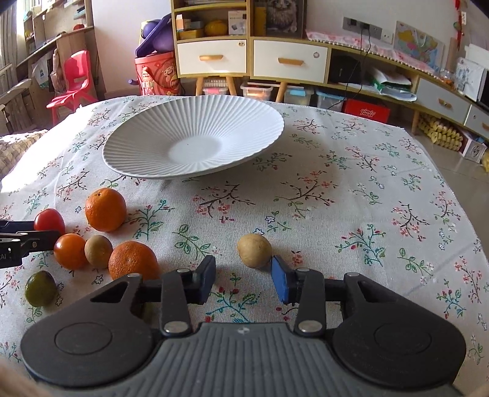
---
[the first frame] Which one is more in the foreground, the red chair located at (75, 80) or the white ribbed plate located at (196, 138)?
the white ribbed plate

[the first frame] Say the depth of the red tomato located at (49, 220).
16.2cm

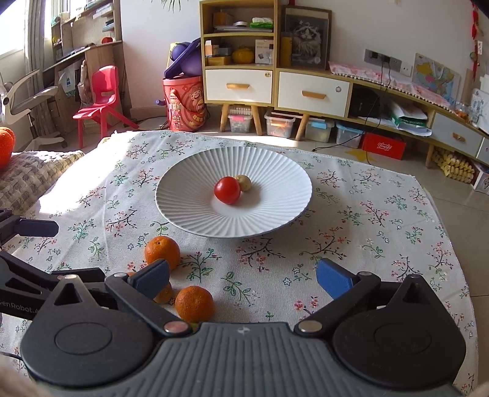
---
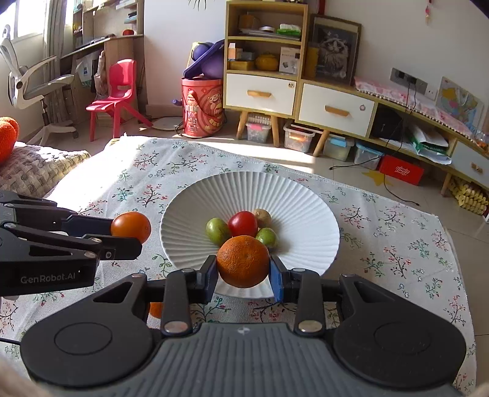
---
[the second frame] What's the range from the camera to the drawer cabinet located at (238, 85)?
107.1cm

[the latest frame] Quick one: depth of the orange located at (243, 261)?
12.5cm

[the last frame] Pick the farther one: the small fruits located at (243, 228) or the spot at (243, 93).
the spot at (243, 93)

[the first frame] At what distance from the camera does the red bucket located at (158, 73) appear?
104.6cm

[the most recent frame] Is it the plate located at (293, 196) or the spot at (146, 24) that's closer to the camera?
the plate located at (293, 196)

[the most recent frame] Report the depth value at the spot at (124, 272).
24.1cm

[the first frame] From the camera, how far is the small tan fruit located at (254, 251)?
15.4cm

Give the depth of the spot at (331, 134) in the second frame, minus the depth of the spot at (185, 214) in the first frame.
102.9cm

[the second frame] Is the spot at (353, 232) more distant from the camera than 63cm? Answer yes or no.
no

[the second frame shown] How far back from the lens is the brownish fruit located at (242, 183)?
33.0cm

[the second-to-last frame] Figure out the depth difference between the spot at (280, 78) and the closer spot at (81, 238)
72.5cm

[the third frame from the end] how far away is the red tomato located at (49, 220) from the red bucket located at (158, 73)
120.0cm

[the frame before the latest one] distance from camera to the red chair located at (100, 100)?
124.6cm

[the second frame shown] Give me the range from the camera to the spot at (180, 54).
101.0cm

